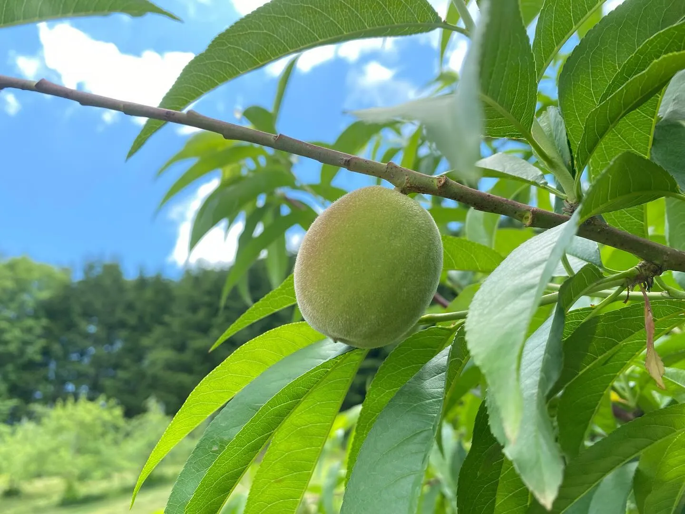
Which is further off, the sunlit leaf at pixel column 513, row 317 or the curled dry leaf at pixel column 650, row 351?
the curled dry leaf
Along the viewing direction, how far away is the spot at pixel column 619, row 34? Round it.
0.22 meters
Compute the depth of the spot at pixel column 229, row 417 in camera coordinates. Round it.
0.25 meters
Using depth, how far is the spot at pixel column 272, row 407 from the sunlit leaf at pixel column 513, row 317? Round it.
0.12 meters
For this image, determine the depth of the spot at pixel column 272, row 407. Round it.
0.25 meters
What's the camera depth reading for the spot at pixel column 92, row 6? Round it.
0.25 meters
